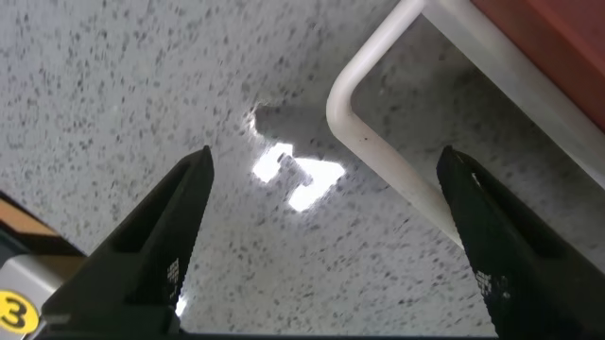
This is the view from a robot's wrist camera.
From where the picture was taken, the spot at pixel (x=477, y=187) is about 97 millimeters away.
Seen from the camera, the spot at pixel (x=118, y=198) lies at a depth of 190 millimeters.
Between the spot at pixel (x=216, y=290) and the spot at pixel (x=559, y=128), the one more in the foreground is the spot at pixel (x=559, y=128).
